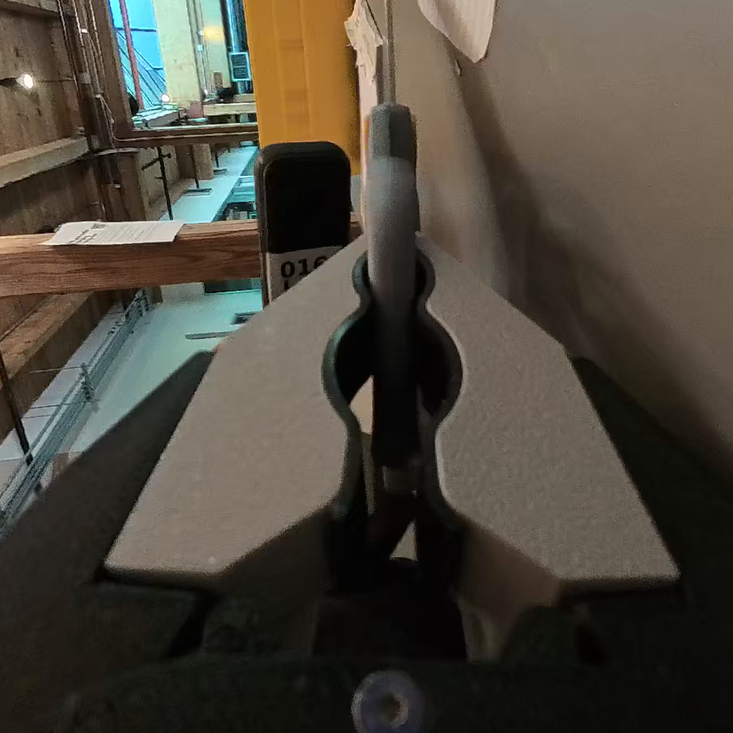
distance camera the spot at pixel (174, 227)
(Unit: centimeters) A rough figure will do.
212 cm
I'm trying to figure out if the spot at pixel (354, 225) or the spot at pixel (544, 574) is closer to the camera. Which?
the spot at pixel (544, 574)
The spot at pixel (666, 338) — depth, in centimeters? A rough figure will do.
9 cm
